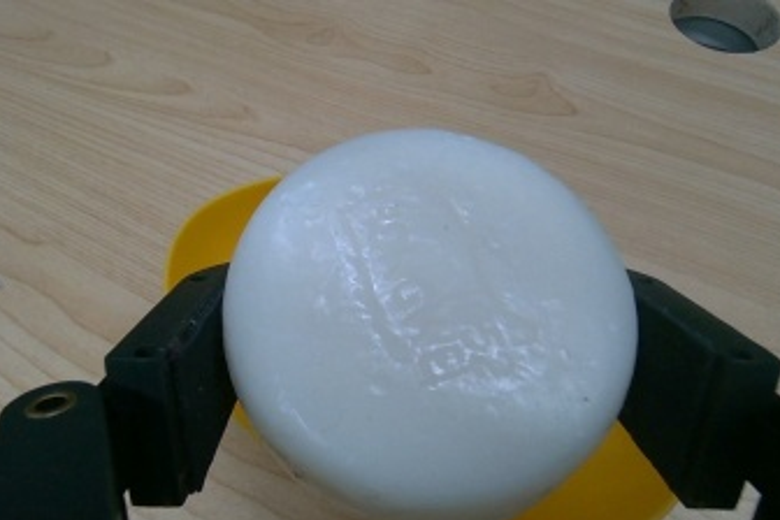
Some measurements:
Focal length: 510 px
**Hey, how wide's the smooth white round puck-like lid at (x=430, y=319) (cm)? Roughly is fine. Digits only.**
6

